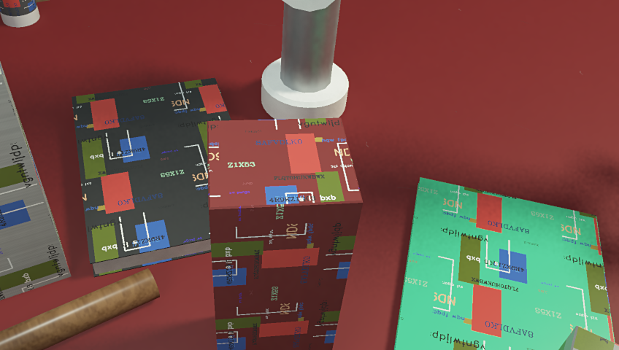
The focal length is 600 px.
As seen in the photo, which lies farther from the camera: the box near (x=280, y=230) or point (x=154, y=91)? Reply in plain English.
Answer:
The more distant is point (x=154, y=91).
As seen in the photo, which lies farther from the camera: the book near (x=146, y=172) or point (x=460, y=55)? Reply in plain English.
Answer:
The more distant is point (x=460, y=55).
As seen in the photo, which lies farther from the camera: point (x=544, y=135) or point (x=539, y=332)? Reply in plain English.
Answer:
The more distant is point (x=544, y=135).
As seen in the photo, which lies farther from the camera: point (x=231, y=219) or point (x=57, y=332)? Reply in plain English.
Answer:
The more distant is point (x=57, y=332).
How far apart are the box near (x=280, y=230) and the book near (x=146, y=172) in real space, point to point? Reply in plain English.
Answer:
Roughly 28.2 centimetres.
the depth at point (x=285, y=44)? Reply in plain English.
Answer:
Approximately 60.4 centimetres.
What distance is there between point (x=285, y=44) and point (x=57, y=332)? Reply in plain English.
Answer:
~33.6 centimetres
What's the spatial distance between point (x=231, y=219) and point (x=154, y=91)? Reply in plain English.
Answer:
Close to 38.0 centimetres.
